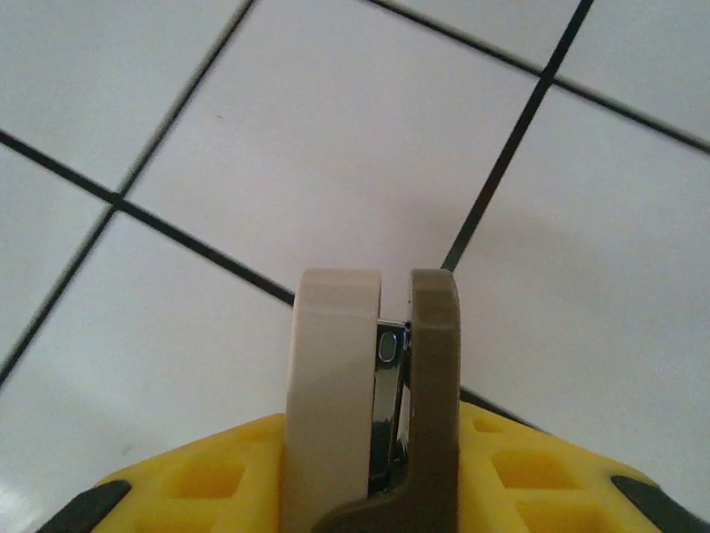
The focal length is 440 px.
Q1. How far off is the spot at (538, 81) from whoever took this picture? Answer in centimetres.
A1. 13.8 centimetres from the camera.

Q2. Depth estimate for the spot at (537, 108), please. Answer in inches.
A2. Approximately 5.4 inches.

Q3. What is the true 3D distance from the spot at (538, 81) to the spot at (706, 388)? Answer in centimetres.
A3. The distance is about 10.2 centimetres.

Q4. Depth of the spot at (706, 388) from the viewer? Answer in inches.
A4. The depth is 4.7 inches.

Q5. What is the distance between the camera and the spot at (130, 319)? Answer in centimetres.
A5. The depth is 13.0 centimetres.

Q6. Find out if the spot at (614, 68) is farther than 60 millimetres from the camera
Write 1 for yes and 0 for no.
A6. 1

